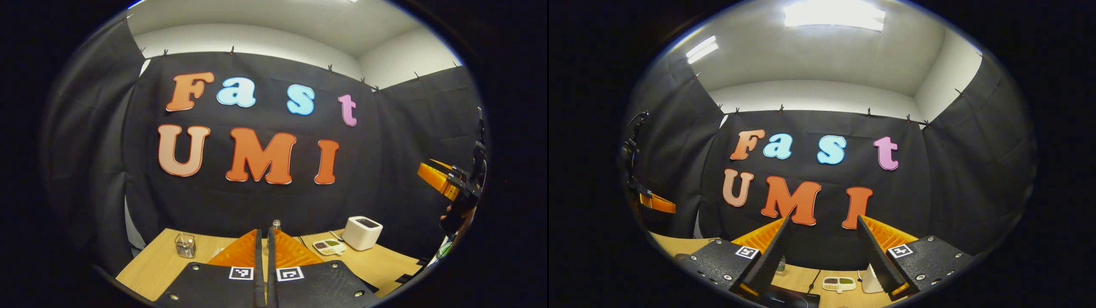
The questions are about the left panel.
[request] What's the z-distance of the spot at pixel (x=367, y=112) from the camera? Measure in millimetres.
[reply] 772 millimetres
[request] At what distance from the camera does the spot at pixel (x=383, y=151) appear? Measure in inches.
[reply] 28.7 inches
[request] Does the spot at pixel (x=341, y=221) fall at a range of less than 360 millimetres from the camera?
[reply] no
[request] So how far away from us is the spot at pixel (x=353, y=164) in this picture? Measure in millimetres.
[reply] 716 millimetres
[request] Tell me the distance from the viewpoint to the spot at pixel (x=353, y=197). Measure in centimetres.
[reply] 69.7 centimetres
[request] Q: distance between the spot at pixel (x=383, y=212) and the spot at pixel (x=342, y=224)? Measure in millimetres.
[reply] 301 millimetres
